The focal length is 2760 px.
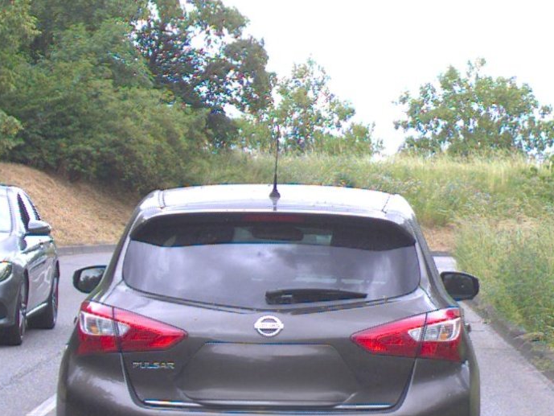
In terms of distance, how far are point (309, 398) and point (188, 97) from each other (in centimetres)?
6076

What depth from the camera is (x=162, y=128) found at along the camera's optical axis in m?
69.0

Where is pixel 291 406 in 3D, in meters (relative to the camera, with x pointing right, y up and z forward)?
(0.06, -0.77, 10.78)

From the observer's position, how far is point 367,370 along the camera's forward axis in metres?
10.8

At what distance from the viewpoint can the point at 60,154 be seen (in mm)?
68364

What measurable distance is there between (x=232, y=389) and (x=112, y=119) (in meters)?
58.9

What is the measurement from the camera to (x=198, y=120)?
233 feet

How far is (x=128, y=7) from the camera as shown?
2891 inches

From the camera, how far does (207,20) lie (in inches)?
2995

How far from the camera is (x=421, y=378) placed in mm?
10781

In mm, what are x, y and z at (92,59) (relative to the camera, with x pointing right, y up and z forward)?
(-4769, 3836, 71613)

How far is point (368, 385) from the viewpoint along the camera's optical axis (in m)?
10.8

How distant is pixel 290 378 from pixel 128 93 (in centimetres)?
5837

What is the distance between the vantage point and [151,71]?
72.4m

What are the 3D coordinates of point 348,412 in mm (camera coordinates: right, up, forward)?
(279, -790, 10738)
